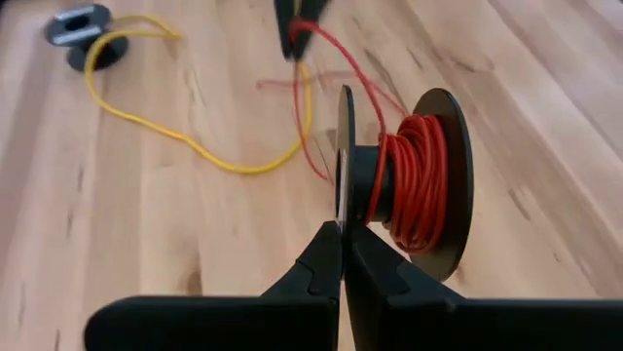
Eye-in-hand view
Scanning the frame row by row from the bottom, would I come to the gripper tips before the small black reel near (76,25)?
yes
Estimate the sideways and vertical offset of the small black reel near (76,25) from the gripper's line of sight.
26.2 cm left / 9.5 cm up
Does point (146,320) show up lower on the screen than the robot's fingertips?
yes
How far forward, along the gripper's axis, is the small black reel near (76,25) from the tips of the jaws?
26.7 cm
